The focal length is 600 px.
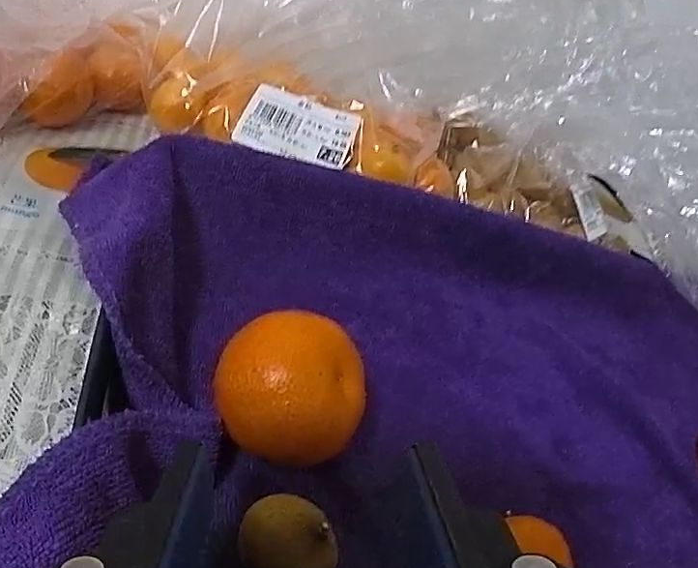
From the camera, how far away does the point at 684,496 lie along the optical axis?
21.2 centimetres

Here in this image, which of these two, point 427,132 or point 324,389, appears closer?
point 324,389

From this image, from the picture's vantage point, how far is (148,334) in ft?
0.516

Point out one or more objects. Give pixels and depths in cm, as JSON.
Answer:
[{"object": "purple towel", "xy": [510, 313], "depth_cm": 26.7}, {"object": "small yellow-green fruit", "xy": [288, 545], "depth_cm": 12.5}, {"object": "large orange", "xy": [290, 387], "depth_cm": 14.6}]

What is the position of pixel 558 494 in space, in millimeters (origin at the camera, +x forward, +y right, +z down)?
(192, 75, 74)

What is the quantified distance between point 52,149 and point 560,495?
26.0 centimetres

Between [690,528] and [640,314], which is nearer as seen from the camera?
[690,528]

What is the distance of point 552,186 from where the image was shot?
1.036 ft

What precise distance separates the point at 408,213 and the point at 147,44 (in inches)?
6.68

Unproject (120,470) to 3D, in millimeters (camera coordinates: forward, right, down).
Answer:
(117, -49, 40)

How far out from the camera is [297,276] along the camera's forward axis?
0.756ft

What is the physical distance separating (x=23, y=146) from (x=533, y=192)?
0.864 feet

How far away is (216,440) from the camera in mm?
148

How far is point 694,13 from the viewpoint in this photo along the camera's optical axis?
1.289ft

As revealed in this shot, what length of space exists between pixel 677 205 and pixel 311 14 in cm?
24.2

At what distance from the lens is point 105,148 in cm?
26.9

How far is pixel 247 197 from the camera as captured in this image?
0.744 feet

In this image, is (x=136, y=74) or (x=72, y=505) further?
(x=136, y=74)
